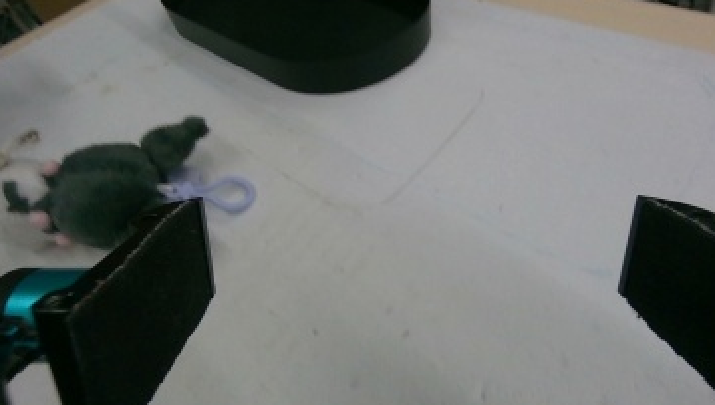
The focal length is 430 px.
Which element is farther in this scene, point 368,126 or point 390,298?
point 368,126

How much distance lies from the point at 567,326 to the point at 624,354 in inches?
0.95

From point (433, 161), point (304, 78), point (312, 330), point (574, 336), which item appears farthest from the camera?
point (304, 78)

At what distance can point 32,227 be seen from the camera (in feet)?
0.804

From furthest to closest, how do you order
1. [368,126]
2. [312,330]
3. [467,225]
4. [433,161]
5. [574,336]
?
[368,126]
[433,161]
[467,225]
[312,330]
[574,336]

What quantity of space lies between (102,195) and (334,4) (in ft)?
0.906

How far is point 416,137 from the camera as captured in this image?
282 mm

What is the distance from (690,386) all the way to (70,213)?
300mm

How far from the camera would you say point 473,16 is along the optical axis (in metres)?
0.357

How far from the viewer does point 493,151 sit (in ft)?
0.862

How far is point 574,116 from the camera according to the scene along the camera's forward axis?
0.268 metres

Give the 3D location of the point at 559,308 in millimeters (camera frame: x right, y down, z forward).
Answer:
(93, 49, 196)

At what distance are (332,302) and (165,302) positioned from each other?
0.489 feet

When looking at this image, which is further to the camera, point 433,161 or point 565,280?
point 433,161

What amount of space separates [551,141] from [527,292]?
4.09 inches

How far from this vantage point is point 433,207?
245 mm

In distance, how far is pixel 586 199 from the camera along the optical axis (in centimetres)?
23.0

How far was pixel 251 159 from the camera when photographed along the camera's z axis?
0.971 ft

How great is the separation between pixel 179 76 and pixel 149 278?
1.159ft

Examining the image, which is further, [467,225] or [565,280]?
[467,225]

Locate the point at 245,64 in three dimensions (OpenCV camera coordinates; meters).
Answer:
(-0.093, -0.115, 0.358)

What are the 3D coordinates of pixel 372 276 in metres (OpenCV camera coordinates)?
(0.008, 0.038, 0.224)

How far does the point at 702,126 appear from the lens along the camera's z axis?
0.808 feet
